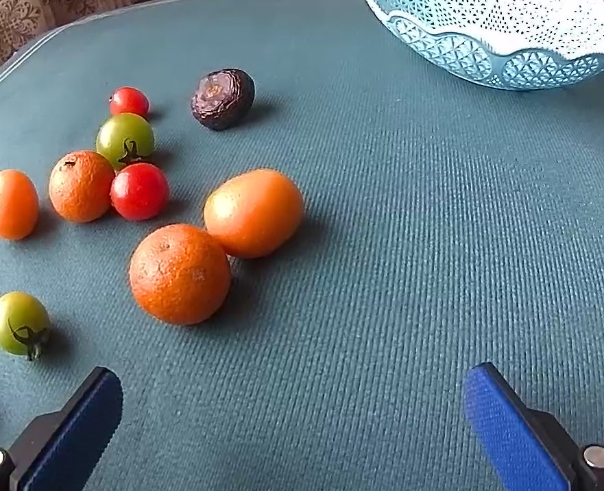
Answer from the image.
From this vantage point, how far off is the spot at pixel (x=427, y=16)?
Approximately 32.4 cm.

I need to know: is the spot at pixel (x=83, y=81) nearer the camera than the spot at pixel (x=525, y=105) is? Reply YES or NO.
NO.

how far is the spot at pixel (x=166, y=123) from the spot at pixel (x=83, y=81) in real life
Roughly 15.3 cm.

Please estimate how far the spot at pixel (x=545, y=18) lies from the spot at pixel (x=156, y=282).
Somewhere around 38.5 cm.

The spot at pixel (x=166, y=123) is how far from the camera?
Approximately 26.6 cm.

